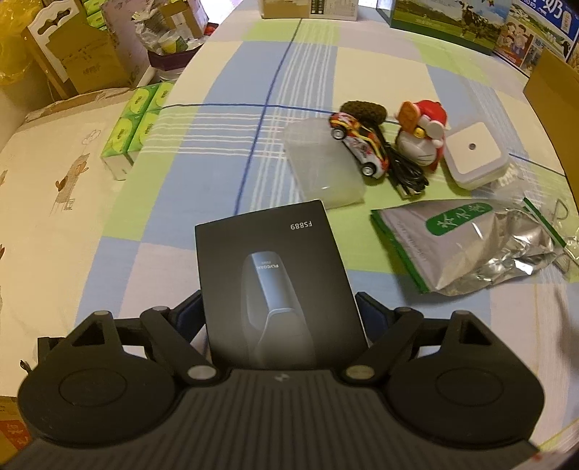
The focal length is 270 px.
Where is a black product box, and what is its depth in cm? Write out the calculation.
Location: (280, 306)
Edges: (203, 306), (348, 280)
Size in pixels = √((348 - 203)² + (306 - 280)²) = 147 px
True size ≈ 7.2 cm
Distance = focal length × true size / size in pixels = 270 × 7.2 / 147 = 13.2 cm
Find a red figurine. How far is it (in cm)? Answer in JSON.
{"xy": [423, 121], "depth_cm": 18.1}
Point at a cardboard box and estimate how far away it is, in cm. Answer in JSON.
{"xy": [270, 8], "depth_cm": 36.7}
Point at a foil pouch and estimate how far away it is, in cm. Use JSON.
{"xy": [455, 247], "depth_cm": 15.2}
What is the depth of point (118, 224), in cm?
20.8
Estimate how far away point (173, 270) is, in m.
0.189
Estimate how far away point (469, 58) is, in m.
0.358
